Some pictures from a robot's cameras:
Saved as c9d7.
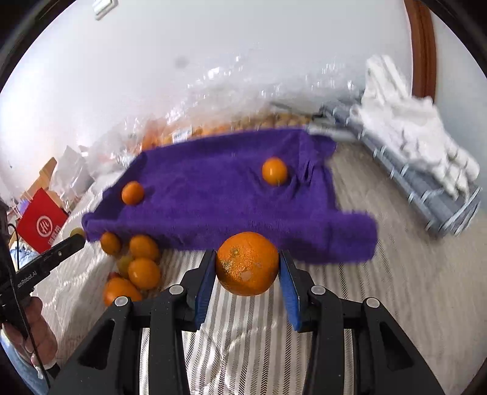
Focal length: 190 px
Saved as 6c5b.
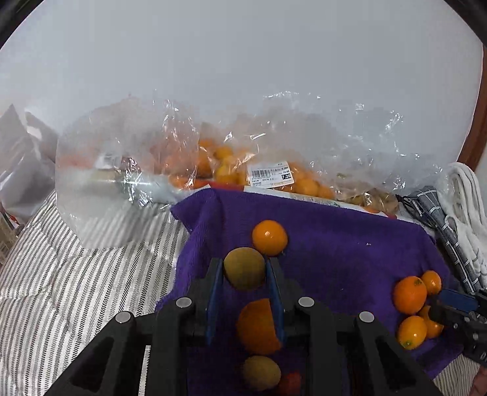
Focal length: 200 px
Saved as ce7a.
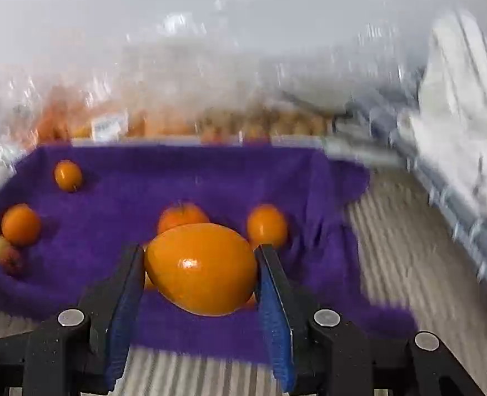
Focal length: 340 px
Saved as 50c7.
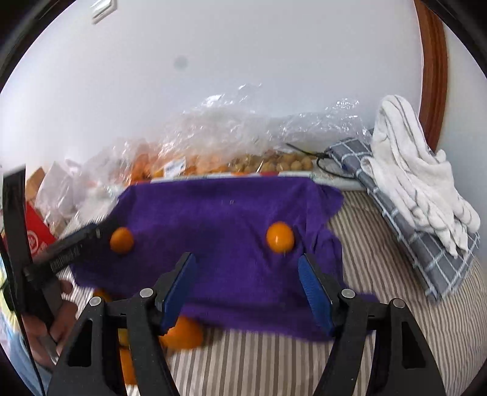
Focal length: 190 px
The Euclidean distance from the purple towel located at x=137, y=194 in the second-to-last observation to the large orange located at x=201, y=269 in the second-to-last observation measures 10.0 in.
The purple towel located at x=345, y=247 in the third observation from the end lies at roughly 8.2 in from the camera.
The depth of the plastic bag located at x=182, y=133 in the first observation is 15.2 in.
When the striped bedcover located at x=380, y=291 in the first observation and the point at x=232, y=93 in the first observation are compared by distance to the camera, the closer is the striped bedcover located at x=380, y=291 in the first observation.
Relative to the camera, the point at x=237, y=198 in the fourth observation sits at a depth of 11.5 in.
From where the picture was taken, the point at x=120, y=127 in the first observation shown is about 15.6 in away.
